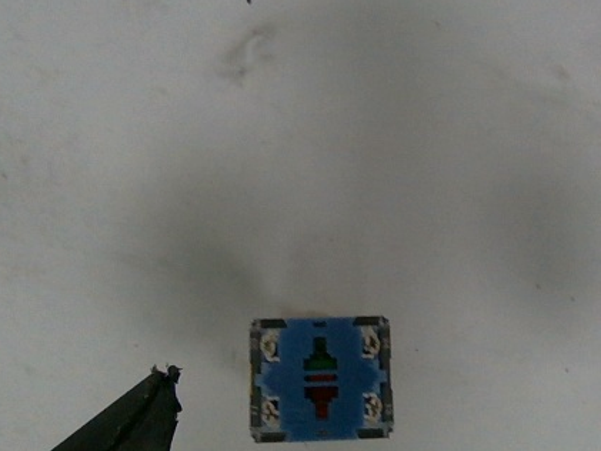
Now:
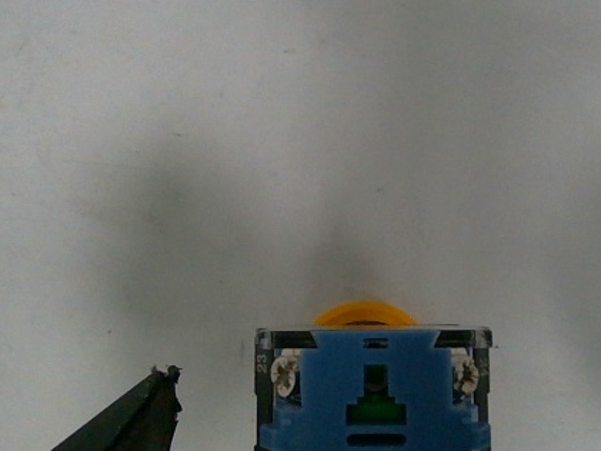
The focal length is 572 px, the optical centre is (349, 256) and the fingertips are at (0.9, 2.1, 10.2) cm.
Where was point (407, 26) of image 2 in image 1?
[350, 124]
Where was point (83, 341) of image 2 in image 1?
[116, 353]
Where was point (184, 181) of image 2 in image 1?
[190, 235]
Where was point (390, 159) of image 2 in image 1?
[338, 217]
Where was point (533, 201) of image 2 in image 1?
[439, 246]
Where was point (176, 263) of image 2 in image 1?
[185, 293]
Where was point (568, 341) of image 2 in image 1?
[467, 344]
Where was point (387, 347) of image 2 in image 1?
[326, 326]
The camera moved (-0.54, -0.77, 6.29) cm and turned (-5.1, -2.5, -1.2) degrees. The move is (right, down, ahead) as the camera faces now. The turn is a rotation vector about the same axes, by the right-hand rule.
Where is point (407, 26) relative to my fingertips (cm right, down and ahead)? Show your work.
In image 1: (350, 124)
Lens distortion: small
Corrected for the turn = (350, 124) rotated by (5.1, 2.5, 1.2) degrees = (379, 69)
Parallax in y = 69 - 26 = 43 px
Pixels from centre = 69 - 256 = -187 px
Depth = (focal length · move down - pixels from centre · move ahead) / parallax = (572 · (-0.77) - (-187) · 6.29) / 43 = (-440.44 - (-1176.23)) / 43 = 735.79 / 43 = 17.1 cm
Right of the camera = (x - centre x) · depth / focal length = (407 - 349) · 17.1 / 572 = 1.7 cm
Down from the camera = (y - centre y) · depth / focal length = (26 - 256) · 17.1 / 572 = -6.9 cm
Offset = (right, down, depth) - fingertips = (1.7, -6.9, 17.1) - (0.9, 2.1, 10.2) = (0.8, -9.0, 6.9) cm
Would the fingertips close on that exact spot? no
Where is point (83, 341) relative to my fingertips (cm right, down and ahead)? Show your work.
In image 1: (116, 353)
Lens distortion: small
Corrected for the turn = (116, 353) rotated by (5.1, 2.5, 1.2) degrees = (145, 296)
Parallax in x = 145 - 83 = 62 px
Pixels from centre = 145 - 349 = -204 px
Depth = (focal length · move right - pixels from centre · move ahead) / parallax = (572 · (-0.54) - (-204) · 6.29) / 62 = (-308.88 - (-1283.16)) / 62 = 974.28 / 62 = 15.7 cm
Right of the camera = (x - centre x) · depth / focal length = (83 - 349) · 15.7 / 572 = -7.3 cm
Down from the camera = (y - centre y) · depth / focal length = (341 - 256) · 15.7 / 572 = 2.3 cm
Offset = (right, down, depth) - fingertips = (-7.3, 2.3, 15.7) - (0.9, 2.1, 10.2) = (-8.2, 0.2, 5.5) cm
Would the fingertips close on that exact spot? no
